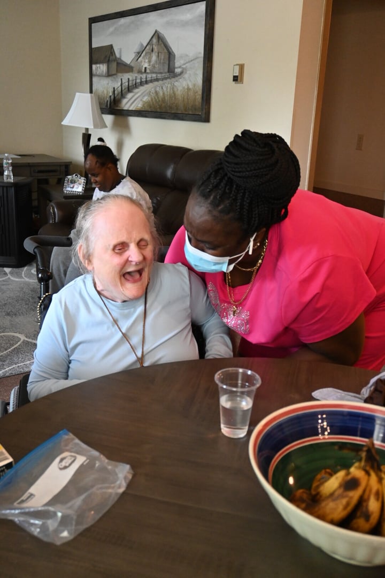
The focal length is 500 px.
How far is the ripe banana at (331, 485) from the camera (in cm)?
66.3
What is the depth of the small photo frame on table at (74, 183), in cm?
485.9
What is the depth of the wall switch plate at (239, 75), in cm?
368.2
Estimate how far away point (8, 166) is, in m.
4.69
